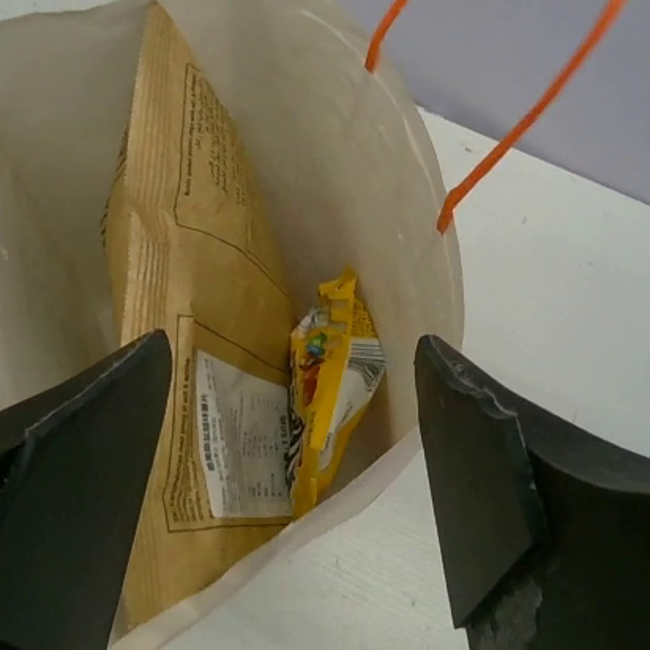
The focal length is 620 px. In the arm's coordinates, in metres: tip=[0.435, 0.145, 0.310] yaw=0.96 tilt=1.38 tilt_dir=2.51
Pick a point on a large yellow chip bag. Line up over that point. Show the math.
Large yellow chip bag: at (191, 366)
Going straight down, the gripper lands at: (278, 512)
Offset right in the image ≈ -0.035 m
Offset up in the image ≈ 0.023 m
Image right, in the arm's axes = (cos(yaw), sin(yaw)) = (cos(0.96), sin(0.96)) = (0.574, 0.819)
Image up, in the arm's axes = (-sin(yaw), cos(yaw)) = (-0.819, 0.574)
Move = offset right × image right + offset up × image up = -0.035 × (0.574, 0.819) + 0.023 × (-0.819, 0.574) = (-0.039, -0.015) m
Target = tip + move = (0.435, 0.145) + (-0.039, -0.015) = (0.396, 0.130) m
Distance to move = √((-0.039)² + (-0.015)²) = 0.042 m
Already lined up (within 0.02 m)? 0.042 ≥ 0.02, so no
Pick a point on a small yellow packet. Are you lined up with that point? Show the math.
Small yellow packet: at (330, 382)
Going straight down, the gripper lands at: (278, 512)
Offset right in the image ≈ 0.021 m
Offset up in the image ≈ 0.034 m
Image right, in the arm's axes = (cos(yaw), sin(yaw)) = (cos(0.96), sin(0.96)) = (0.574, 0.819)
Image up, in the arm's axes = (-sin(yaw), cos(yaw)) = (-0.819, 0.574)
Move = offset right × image right + offset up × image up = 0.021 × (0.574, 0.819) + 0.034 × (-0.819, 0.574) = (-0.016, 0.037) m
Target = tip + move = (0.435, 0.145) + (-0.016, 0.037) = (0.419, 0.182) m
Distance to move = √((-0.016)² + 0.037²) = 0.040 m
Lined up (within 0.02 m)? 0.040 ≥ 0.02, so no
